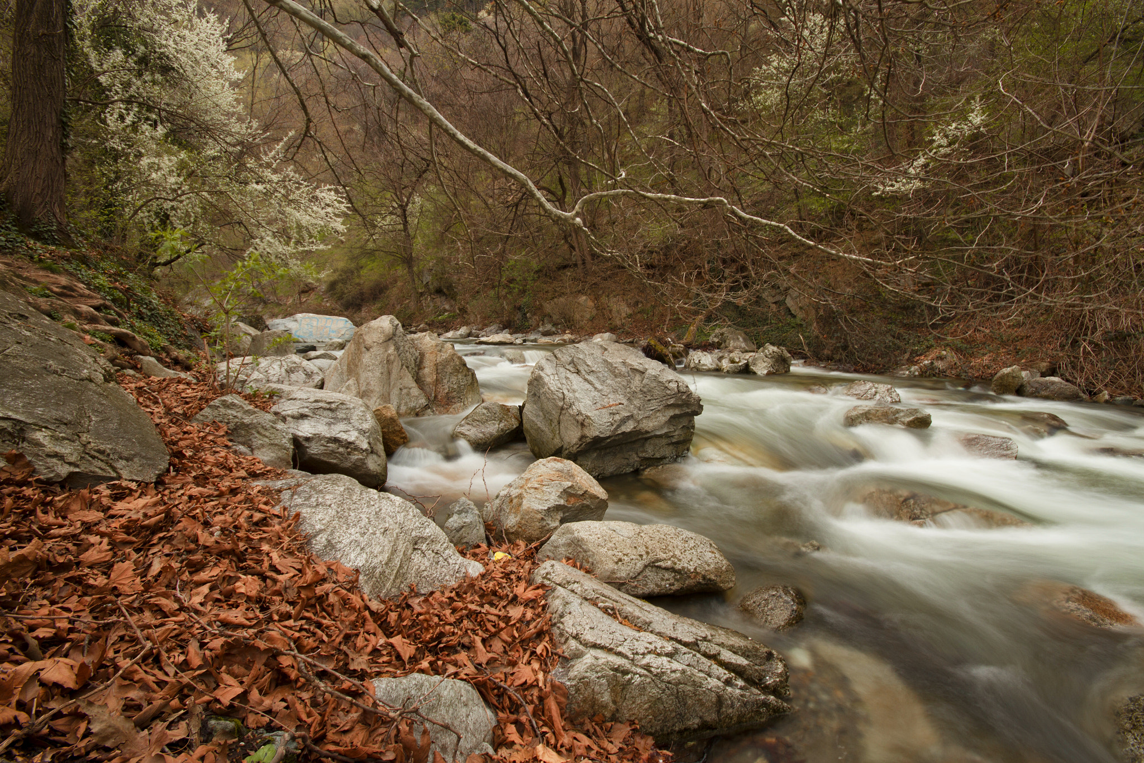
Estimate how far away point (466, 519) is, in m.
3.53
